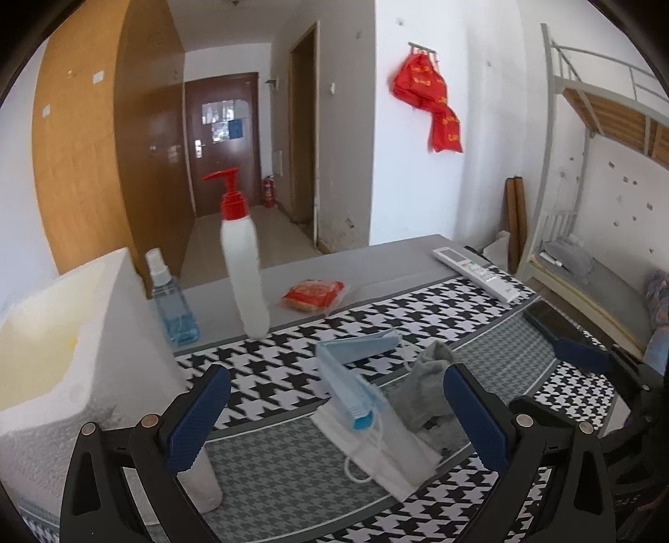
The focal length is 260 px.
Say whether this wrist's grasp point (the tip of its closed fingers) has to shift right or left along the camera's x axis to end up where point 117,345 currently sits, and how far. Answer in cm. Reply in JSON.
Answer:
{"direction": "left", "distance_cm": 12.5}

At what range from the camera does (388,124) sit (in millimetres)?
1102

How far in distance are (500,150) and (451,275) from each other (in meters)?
1.832

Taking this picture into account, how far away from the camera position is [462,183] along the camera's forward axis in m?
1.501

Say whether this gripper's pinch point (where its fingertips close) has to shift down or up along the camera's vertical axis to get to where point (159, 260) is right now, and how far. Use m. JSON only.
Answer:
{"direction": "up", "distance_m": 0.070}

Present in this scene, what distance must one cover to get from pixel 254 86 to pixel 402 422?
3.904m

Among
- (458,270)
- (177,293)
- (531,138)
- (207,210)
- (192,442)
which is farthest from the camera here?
(207,210)

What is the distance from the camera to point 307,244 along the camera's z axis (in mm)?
2340

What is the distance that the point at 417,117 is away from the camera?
1126 mm

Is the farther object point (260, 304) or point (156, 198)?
point (156, 198)

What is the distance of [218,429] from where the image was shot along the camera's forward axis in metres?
0.202

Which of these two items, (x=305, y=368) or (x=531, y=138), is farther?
(x=531, y=138)

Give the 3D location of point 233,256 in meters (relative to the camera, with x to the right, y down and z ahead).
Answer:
(-0.104, -0.034, 0.244)

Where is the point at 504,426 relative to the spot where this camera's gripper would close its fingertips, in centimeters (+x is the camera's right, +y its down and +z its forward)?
(5.4, 0.9, -7.0)

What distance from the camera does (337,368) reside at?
0.719 feet

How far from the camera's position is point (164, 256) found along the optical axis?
1.499 m

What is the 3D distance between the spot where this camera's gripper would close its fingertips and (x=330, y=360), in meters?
0.098

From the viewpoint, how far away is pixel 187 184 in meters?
2.776

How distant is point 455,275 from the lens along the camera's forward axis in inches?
17.31

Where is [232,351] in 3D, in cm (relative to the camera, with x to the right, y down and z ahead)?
(-12.6, 7.3, 28.7)

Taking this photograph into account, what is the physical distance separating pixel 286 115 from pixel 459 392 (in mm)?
2959

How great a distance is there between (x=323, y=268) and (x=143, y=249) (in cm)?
124.3

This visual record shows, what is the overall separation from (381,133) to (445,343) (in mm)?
1195

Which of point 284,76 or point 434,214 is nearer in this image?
point 434,214

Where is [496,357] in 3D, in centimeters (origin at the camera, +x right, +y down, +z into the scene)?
(20.3, 8.4, 27.3)

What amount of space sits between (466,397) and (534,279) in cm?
157.9

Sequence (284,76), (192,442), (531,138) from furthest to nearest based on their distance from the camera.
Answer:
(284,76) > (531,138) > (192,442)
